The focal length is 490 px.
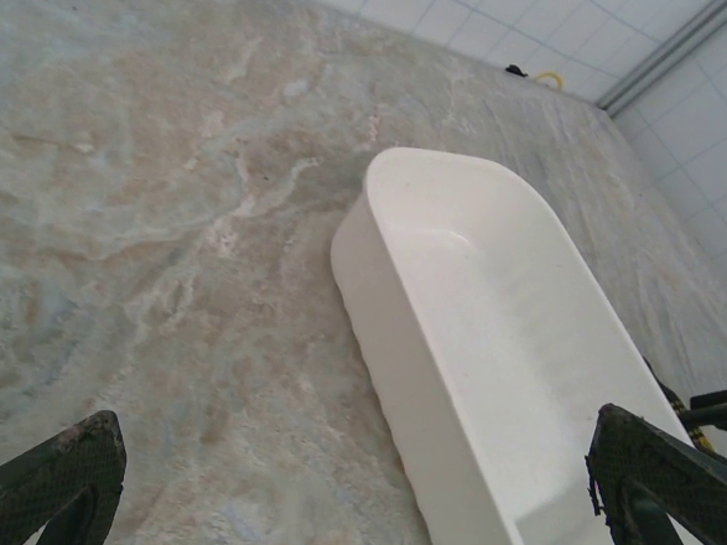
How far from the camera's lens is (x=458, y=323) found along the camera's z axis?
32.1 centimetres

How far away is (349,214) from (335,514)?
0.485ft

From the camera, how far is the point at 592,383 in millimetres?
313

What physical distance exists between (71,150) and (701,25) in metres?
0.86

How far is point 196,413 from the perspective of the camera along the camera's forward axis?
0.678ft

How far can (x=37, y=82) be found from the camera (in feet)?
0.81

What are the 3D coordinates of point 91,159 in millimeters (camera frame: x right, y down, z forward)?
(-139, -58, 242)

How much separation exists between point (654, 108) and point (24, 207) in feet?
2.93

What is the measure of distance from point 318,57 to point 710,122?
653 mm

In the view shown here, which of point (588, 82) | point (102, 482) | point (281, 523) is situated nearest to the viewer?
point (102, 482)

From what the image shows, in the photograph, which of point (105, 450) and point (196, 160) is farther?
point (196, 160)

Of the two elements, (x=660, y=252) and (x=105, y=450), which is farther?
(x=660, y=252)

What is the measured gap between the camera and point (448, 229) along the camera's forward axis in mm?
359

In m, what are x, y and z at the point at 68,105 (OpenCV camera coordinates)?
(-0.157, -0.089, 0.251)

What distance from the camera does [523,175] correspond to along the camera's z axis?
1.627 feet

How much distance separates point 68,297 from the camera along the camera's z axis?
0.20m

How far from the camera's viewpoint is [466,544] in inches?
7.99

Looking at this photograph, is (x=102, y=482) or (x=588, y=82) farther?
(x=588, y=82)

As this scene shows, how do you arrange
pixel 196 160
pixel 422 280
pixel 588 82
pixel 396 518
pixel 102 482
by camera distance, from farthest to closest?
pixel 588 82 > pixel 422 280 > pixel 196 160 > pixel 396 518 > pixel 102 482

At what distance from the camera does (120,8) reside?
31.1 cm

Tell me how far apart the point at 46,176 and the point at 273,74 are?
0.624 ft

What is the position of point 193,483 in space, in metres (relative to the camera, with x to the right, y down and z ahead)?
(-0.068, 0.085, 0.192)

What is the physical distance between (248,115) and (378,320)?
17.4cm
